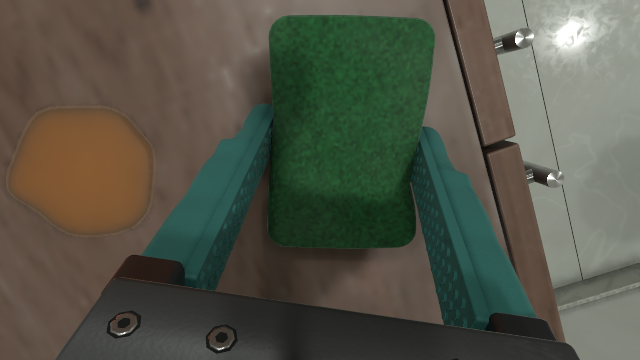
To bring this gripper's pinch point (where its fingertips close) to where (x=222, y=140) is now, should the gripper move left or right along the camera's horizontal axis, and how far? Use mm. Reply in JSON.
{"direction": "left", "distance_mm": 45}

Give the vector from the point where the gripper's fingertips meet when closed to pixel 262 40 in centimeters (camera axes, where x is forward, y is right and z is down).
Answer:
(1.1, -3.9, -4.6)

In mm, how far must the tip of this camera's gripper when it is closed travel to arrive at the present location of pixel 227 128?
62

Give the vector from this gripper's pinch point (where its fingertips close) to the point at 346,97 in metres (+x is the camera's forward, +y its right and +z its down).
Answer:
(-0.022, 0.000, -0.011)

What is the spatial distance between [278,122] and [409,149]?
5.4 centimetres

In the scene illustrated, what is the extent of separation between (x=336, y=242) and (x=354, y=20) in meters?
0.090

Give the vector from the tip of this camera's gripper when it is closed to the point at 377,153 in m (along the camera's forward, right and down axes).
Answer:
(-0.017, 0.013, 0.011)

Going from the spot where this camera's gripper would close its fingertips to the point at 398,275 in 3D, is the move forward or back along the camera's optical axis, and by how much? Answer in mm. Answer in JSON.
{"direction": "forward", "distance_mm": 37}

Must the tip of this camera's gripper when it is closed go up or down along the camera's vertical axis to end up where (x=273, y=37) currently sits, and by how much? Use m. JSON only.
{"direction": "up", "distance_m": 0.033}

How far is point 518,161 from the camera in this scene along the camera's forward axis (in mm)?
192

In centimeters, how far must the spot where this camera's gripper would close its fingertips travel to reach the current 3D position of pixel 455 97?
6.3

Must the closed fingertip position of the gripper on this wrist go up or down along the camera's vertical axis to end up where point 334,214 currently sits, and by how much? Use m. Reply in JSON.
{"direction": "down", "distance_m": 0.036}

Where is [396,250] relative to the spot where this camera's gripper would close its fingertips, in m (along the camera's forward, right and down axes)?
(0.034, 0.031, 0.061)

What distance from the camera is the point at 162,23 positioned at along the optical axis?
17.6 centimetres

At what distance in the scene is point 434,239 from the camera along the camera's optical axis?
4.43 inches

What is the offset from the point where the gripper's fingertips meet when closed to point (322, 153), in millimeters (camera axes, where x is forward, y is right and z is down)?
(-17, -10, 11)

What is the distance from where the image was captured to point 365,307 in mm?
208

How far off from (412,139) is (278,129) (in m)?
0.055

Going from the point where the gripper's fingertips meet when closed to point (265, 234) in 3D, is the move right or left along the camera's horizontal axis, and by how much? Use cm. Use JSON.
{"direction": "left", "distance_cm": 4.1}

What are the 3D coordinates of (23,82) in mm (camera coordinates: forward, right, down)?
(182, -147, -49)
